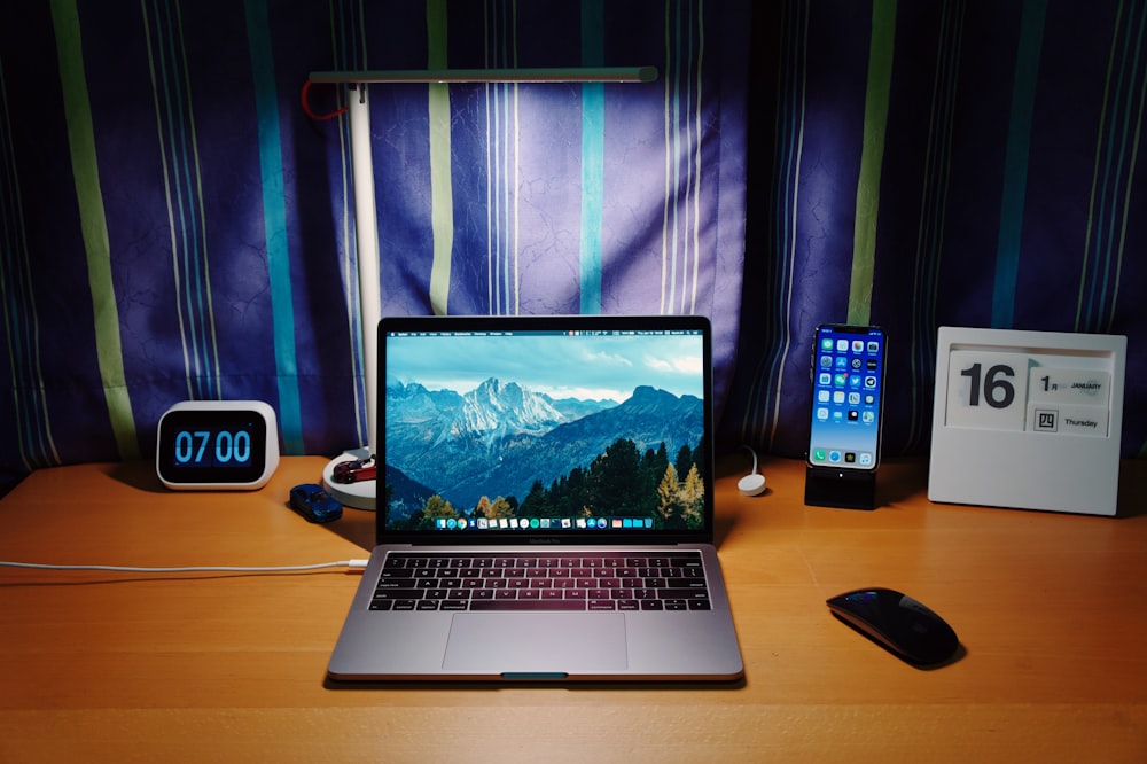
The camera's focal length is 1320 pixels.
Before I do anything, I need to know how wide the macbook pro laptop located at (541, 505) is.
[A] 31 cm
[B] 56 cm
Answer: A
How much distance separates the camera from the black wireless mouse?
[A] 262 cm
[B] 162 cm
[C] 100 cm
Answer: C
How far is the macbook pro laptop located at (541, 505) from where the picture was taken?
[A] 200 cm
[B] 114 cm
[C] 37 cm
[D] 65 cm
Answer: B
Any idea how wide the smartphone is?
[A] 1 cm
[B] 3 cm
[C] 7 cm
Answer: C
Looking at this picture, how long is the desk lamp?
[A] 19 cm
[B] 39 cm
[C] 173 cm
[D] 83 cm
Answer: B
